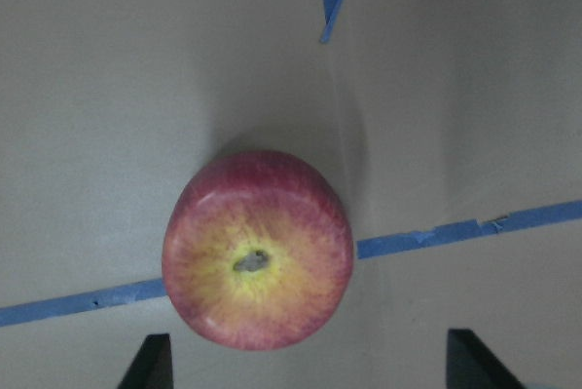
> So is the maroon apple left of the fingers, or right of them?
left
